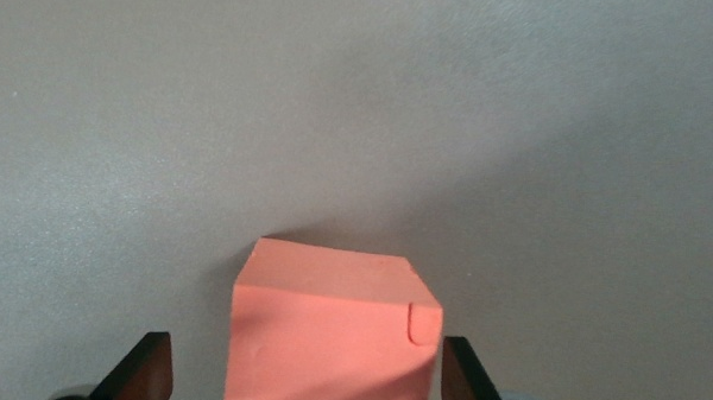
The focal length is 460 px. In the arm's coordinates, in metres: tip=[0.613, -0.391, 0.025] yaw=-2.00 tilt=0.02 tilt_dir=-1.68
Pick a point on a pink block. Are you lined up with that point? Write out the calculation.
Pink block: pixel (336, 329)
Where the gripper would land: (307, 359)
Error right in the picture: about 0.010 m
Error up in the picture: about 0.022 m
Picture right, in the arm's axes = (cos(yaw), sin(yaw)) = (cos(-2.00), sin(-2.00)) = (-0.416, -0.909)
Picture up, in the arm's axes = (-sin(yaw), cos(yaw)) = (0.909, -0.416)
Move = error right * picture right + error up * picture up = 0.010 * (-0.416, -0.909) + 0.022 * (0.909, -0.416) = (0.016, -0.018) m
Goal = tip + move = (0.613, -0.391) + (0.016, -0.018) = (0.629, -0.409) m
Length of the move = sqrt(0.016^2 + (-0.018)^2) = 0.024 m
Lined up (within 0.02 m)? 0.024 >= 0.02, so no
